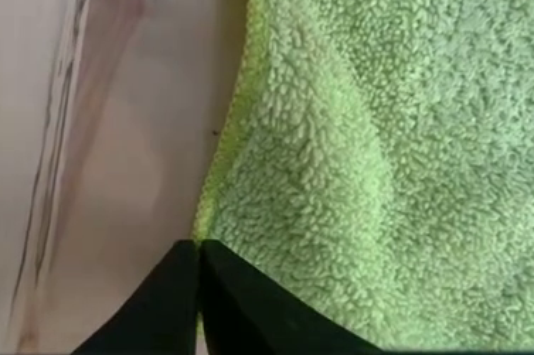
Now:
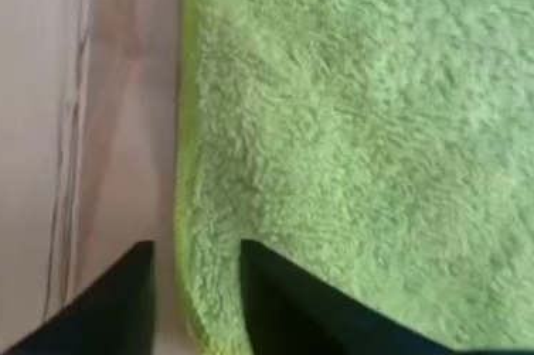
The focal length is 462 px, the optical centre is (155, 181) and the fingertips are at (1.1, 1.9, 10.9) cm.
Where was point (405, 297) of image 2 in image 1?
[423, 326]
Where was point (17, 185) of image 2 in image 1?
out of view
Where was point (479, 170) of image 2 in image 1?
[507, 197]
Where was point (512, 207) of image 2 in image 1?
[533, 240]
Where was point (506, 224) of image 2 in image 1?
[524, 257]
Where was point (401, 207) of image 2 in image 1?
[425, 229]
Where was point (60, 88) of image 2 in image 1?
[54, 42]
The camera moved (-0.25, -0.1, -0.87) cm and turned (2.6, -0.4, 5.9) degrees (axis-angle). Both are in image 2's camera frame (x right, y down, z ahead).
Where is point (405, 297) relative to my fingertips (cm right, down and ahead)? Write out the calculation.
Match in image 1: (423, 326)
Lens distortion: too large to triangulate
Depth ~ 12.6 cm
Right of the camera = (x - centre x) * depth / focal length = (405 - 155) * 12.6 / 462 = 6.8 cm
Down from the camera = (y - centre y) * depth / focal length = (297 - 181) * 12.6 / 462 = 3.2 cm
From the fingertips = (right, down, depth) - fingertips = (6.8, 3.2, 12.6) - (1.1, 1.9, 10.9) = (5.7, 1.3, 1.7) cm
Is that point where the fingertips would close? no
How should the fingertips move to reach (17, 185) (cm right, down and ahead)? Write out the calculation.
Match in image 1: out of view, so can't triangulate
Depth ~ 11.7 cm
Right of the camera = (x - centre x) * depth / focal length = (17 - 155) * 11.7 / 462 = -3.5 cm
Down from the camera = (y - centre y) * depth / focal length = (185 - 181) * 11.7 / 462 = 0.1 cm
From the fingertips = (right, down, depth) - fingertips = (-3.5, 0.1, 11.7) - (1.1, 1.9, 10.9) = (-4.6, -1.8, 0.8) cm
Is that point where the fingertips would close? maybe
